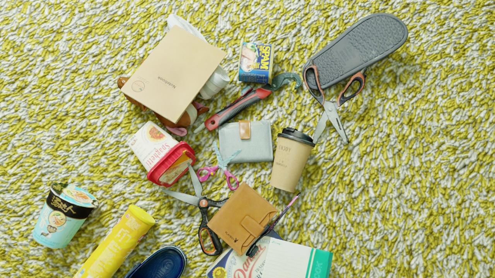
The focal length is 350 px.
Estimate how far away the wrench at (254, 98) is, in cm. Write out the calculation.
Edge pixels: (200, 126), (300, 77)
Real size parallel to the image plane ≈ 27.8 cm
Apparent size = √((300 − 200)² + (126 − 77)²) = 111 px
Depth = focal length × real size ÷ apparent size = 350 × 27.8 ÷ 111 = 87.7 cm
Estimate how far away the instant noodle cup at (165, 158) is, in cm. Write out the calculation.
Edge pixels: (136, 132), (181, 176)
Real size parallel to the image plane ≈ 14.8 cm
Apparent size = √((181 − 136)² + (176 − 132)²) = 63 px
Depth = focal length × real size ÷ apparent size = 350 × 14.8 ÷ 63 = 82.2 cm
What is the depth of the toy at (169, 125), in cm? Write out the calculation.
Edge pixels: (118, 78), (204, 112)
Real size parallel to the image plane ≈ 22.1 cm
Apparent size = √((204 − 118)² + (112 − 78)²) = 92 px
Depth = focal length × real size ÷ apparent size = 350 × 22.1 ÷ 92 = 84.1 cm
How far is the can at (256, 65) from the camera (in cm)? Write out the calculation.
Edge pixels: (256, 43), (256, 82)
Real size parallel to the image plane ≈ 9.7 cm
Apparent size = 82 − 43 = 39 px
Depth = focal length × real size ÷ apparent size = 350 × 9.7 ÷ 39 = 87.1 cm
